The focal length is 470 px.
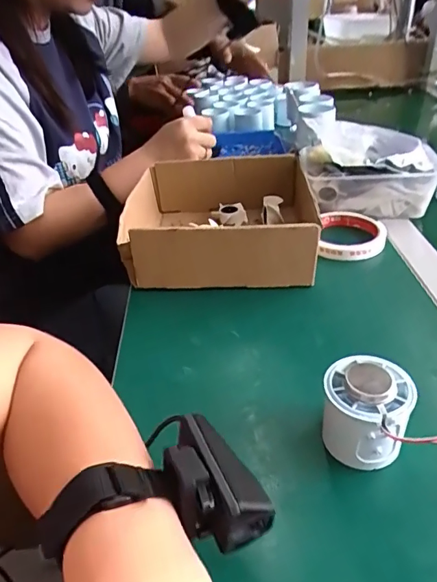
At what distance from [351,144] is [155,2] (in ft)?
3.582

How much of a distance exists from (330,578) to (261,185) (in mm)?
468

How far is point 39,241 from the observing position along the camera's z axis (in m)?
0.646

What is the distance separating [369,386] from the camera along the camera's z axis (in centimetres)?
28.6

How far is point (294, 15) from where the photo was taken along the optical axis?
1031 millimetres

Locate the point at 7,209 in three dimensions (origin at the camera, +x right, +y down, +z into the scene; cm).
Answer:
(-27.0, -10.5, 59.7)

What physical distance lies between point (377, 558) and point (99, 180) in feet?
1.908

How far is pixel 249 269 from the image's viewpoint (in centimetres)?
46.1

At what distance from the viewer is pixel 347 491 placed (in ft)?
0.974

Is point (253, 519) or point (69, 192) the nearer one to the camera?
point (253, 519)

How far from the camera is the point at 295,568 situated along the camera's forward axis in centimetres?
26.2

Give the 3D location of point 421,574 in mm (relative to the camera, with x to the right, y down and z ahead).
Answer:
(111, 155, 256)

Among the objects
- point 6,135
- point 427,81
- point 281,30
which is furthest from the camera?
point 281,30

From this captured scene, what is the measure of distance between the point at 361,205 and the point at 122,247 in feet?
1.003

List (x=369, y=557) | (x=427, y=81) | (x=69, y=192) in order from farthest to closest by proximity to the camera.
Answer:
(x=427, y=81), (x=69, y=192), (x=369, y=557)

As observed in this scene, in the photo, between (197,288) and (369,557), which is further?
(197,288)

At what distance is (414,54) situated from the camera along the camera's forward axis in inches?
47.22

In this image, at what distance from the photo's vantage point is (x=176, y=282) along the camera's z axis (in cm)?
48.0

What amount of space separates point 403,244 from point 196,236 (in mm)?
299

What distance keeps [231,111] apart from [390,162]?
1.392ft

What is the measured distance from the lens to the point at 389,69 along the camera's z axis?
1.269m

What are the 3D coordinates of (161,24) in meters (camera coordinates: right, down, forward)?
(-0.110, -0.511, 0.896)

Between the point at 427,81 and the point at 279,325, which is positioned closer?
the point at 279,325
